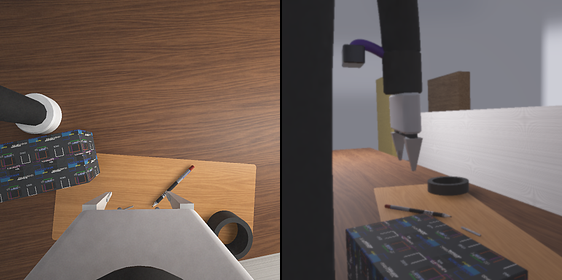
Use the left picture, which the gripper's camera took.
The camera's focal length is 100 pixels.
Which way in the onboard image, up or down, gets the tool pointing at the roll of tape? down
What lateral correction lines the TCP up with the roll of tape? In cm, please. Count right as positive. 25.8
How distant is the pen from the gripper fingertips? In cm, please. 13.9
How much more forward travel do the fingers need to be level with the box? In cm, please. 3.8
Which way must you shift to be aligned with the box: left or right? left
